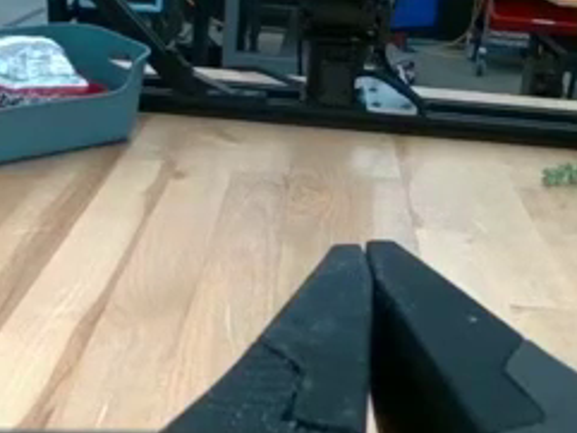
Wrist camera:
[request] Find the difference in distance from the camera, point (563,226) versus point (468,422). Report lengths in cm.
[reply] Something like 52 cm.
[request] Camera-to-point (381,254) range in cm?
[reply] The camera is 10 cm from point (381,254).
[request] What depth would a depth sensor at the camera report for point (137,228) in cm?
[reply] Its depth is about 52 cm.
[request] Let me know the depth of point (37,149). Report lengths in cm.
[reply] 61 cm.
[request] how far away is point (180,68) from the camera in this shot
Report lengths in cm.
[reply] Point (180,68) sits about 75 cm away.
[request] what depth is point (216,266) at
Report lengths in cm.
[reply] The depth is 49 cm.
[request] Give an estimate of the distance between point (137,228) and point (381,254). Report lengths in cm.
[reply] Estimated: 44 cm.
